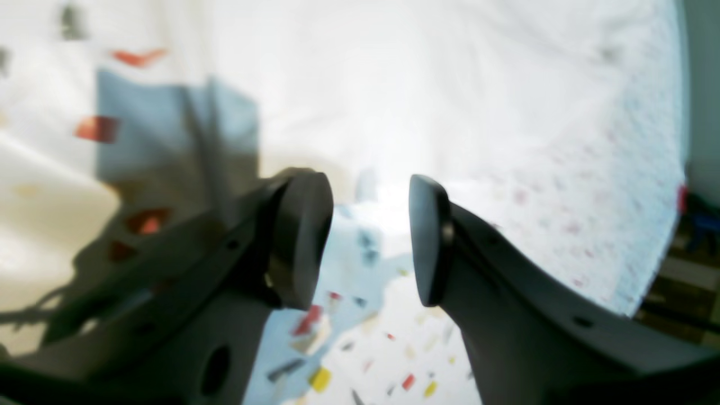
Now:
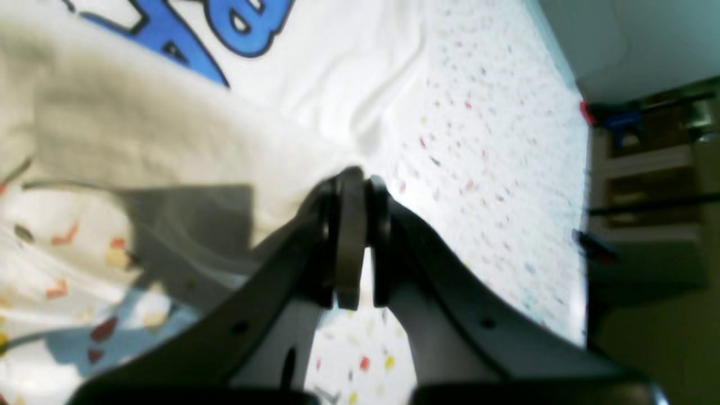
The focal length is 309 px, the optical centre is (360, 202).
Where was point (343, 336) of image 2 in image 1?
[396, 338]
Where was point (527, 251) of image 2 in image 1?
hidden
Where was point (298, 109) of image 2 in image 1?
[469, 29]
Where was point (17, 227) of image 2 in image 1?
out of view
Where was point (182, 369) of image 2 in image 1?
on the gripper
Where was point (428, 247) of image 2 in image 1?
on the gripper
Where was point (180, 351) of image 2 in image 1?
on the gripper
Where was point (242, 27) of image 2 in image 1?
out of view
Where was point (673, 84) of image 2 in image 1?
out of view
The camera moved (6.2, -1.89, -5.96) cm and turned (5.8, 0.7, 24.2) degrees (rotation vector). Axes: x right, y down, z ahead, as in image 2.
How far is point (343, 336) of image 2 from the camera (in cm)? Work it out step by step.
In image 1: (396, 338)
Lens distortion: small
Corrected for the turn = (396, 338) rotated by (-5.8, -0.7, -24.2) degrees = (456, 348)
Shift in x = 456 - 343 = 113 px
Pixels from centre = 456 - 360 = 96 px
Depth = (focal length * move right - pixels from centre * move ahead) / shift = (309 * 6.2 - 96 * (-5.96)) / 113 = (1915.8 - (-572.16)) / 113 = 2487.96 / 113 = 22.0 cm
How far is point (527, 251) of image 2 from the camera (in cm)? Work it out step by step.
In image 1: hidden, so can't triangulate
Depth ≈ 43.2 cm
